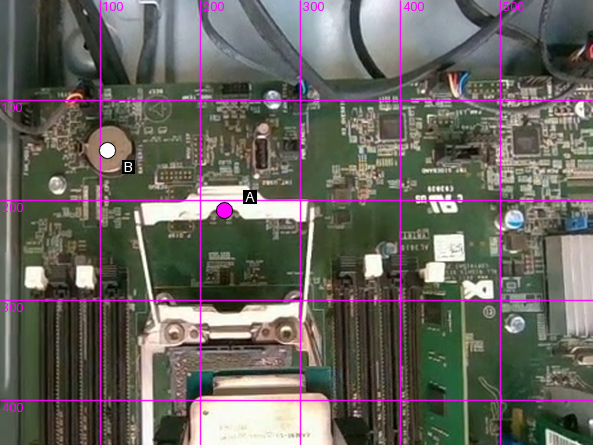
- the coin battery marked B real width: 2 cm
